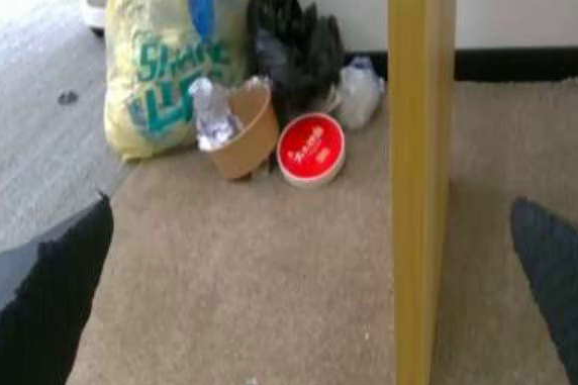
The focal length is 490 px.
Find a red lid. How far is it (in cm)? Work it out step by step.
Pixel: (310, 149)
Edge pixels: (277, 149), (345, 149)
Apparent size = 345 − 277 = 68 px
Physical size ≈ 11.6 cm
Distance = focal length × physical size / apparent size = 490 × 11.6 / 68 = 83.6 cm
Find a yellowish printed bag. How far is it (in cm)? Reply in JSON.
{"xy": [158, 82], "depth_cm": 89.5}
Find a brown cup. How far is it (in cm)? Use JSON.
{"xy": [246, 135], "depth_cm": 82.0}
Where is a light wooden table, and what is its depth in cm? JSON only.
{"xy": [420, 158], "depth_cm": 34.3}
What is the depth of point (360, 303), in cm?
63.2
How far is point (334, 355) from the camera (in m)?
0.58
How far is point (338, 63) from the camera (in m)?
0.90
